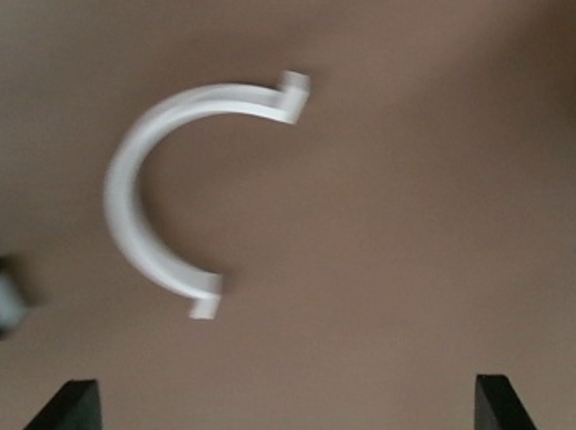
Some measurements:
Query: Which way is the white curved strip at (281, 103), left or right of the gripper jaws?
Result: left
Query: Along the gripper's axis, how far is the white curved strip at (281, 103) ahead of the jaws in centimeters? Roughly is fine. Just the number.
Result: 24
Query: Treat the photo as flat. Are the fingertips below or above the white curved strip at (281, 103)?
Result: below
